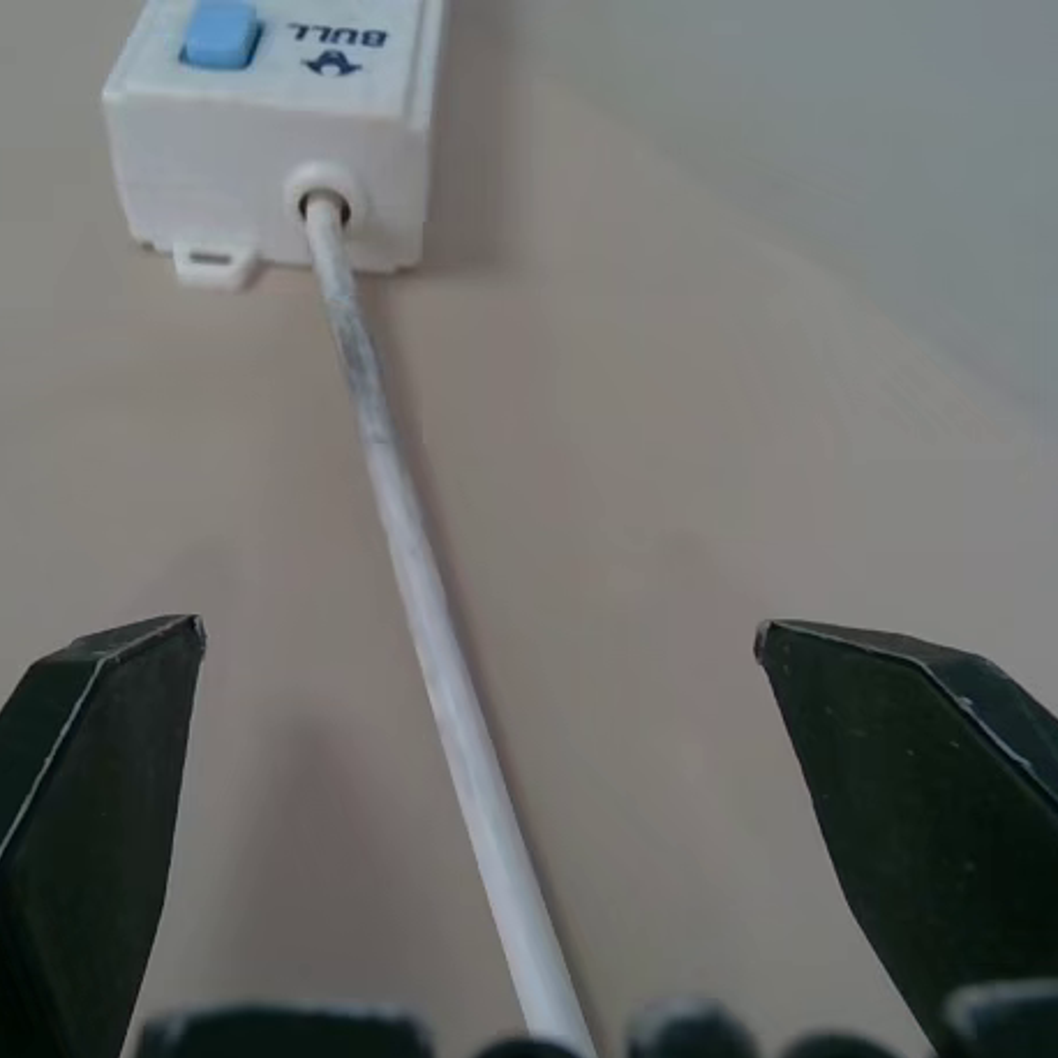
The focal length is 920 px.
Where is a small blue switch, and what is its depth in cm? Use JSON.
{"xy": [220, 40], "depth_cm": 17.0}
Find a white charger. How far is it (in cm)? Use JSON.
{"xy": [246, 109], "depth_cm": 16.6}
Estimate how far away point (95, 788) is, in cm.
7.1
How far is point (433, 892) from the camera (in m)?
0.122
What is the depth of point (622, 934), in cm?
12.0
